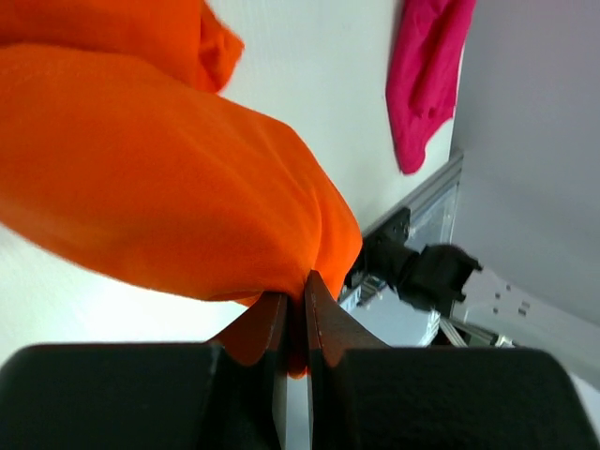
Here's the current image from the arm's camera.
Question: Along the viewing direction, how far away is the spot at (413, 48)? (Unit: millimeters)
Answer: About 418 millimeters.

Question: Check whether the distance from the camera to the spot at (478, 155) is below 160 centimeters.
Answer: yes

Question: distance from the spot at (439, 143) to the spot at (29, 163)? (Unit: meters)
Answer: Looks like 0.598 meters.

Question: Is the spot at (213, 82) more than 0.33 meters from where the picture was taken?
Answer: no

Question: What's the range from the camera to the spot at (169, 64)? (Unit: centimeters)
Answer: 19.9 centimeters, roughly.

